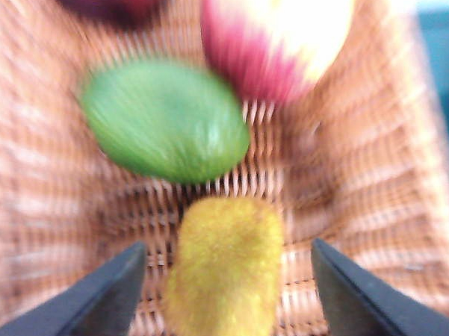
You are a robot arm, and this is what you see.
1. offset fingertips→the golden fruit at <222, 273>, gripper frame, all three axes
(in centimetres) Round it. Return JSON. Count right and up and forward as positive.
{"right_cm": 0, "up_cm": -2, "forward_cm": 1}
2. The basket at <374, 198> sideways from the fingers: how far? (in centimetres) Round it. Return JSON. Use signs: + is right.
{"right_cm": 7}
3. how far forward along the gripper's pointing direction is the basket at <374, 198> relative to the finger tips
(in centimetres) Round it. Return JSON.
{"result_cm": 5}
